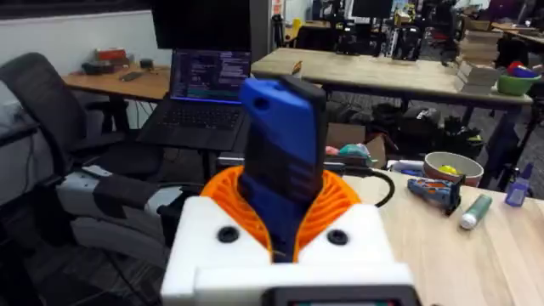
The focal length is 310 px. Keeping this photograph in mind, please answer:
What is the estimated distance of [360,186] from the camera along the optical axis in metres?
0.783

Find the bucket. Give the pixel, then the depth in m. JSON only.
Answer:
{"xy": [452, 167], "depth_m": 0.912}

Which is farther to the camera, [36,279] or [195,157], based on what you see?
[195,157]

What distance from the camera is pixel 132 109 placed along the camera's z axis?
100.67 inches

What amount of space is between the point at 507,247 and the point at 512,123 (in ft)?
5.082

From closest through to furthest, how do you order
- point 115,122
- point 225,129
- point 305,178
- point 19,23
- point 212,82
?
point 305,178 → point 225,129 → point 212,82 → point 19,23 → point 115,122

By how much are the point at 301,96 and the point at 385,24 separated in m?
4.874

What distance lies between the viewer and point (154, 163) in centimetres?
164.8

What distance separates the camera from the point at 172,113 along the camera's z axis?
1.106 meters

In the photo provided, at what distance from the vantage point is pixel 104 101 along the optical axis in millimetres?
2092

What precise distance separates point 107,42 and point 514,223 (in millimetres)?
2523

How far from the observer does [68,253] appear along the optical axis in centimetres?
163.7

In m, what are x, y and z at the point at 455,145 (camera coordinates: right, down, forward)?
(1.276, -0.019, 2.211)

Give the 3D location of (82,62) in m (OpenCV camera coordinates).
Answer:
(-1.309, -0.582, 2.101)

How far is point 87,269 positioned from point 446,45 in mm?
5443

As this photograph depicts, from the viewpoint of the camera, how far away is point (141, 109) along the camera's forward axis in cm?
263.6

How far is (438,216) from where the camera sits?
70.0 cm

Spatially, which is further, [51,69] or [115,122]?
[115,122]
